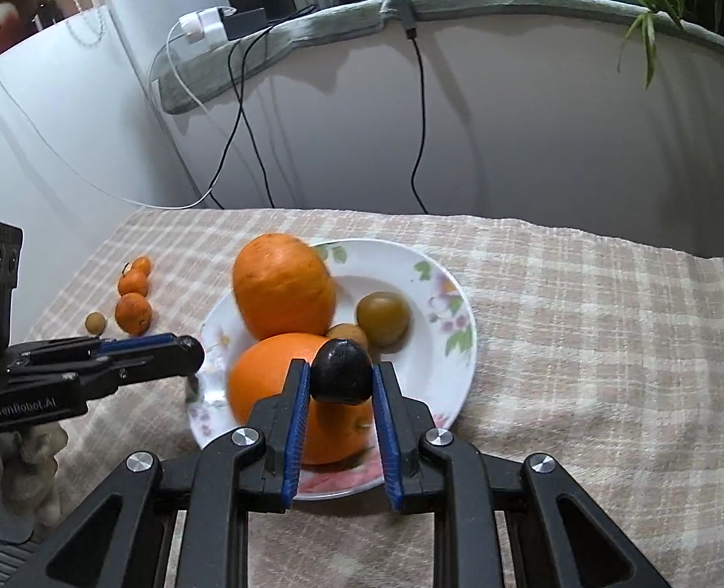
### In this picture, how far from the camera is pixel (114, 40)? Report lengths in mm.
Approximately 361 millimetres.

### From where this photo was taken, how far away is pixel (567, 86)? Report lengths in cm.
Estimated at 27.1 centimetres.

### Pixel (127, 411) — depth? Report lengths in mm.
Looks like 222 millimetres.

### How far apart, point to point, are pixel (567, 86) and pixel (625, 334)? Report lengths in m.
Roughly 0.266 metres in a straight line.

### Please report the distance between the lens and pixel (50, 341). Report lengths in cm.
Depth: 16.3 centimetres.

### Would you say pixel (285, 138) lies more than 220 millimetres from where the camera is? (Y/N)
Y

